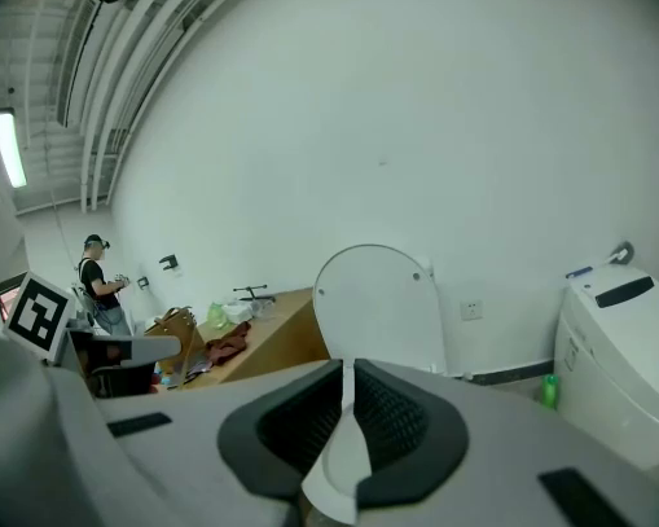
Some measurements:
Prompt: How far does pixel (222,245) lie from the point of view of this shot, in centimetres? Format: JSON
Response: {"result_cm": 108.0}

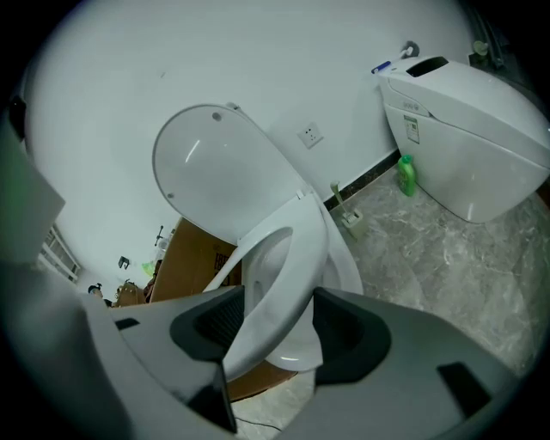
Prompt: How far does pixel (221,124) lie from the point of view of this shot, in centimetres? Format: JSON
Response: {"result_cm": 23.1}

